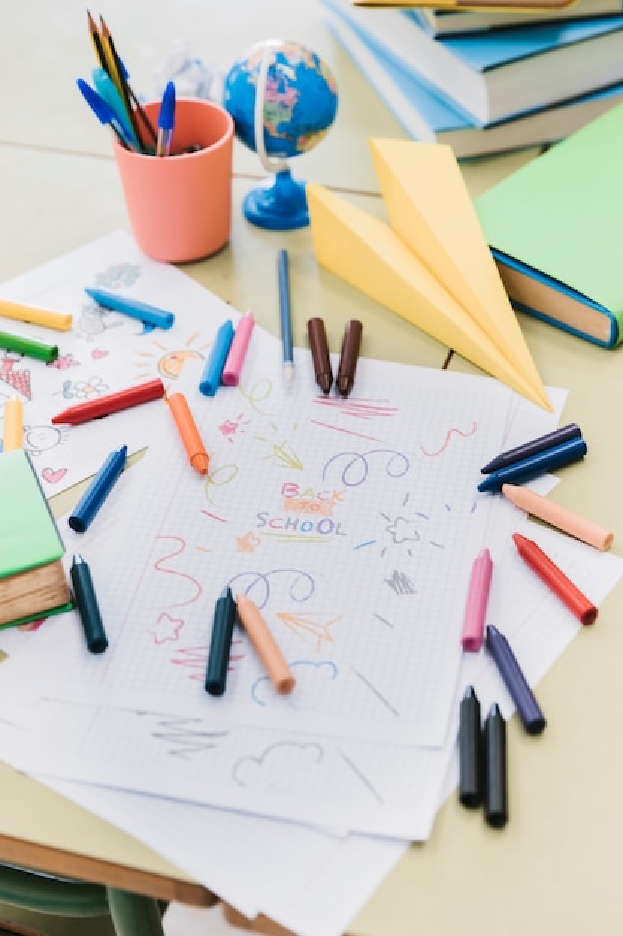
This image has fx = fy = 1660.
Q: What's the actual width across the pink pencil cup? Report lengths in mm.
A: 80 mm.
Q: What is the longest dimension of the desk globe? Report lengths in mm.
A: 133 mm.
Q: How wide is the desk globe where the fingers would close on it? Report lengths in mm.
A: 68 mm.
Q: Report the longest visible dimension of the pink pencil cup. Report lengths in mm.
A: 115 mm.
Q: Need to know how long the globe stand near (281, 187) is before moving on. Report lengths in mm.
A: 137 mm.
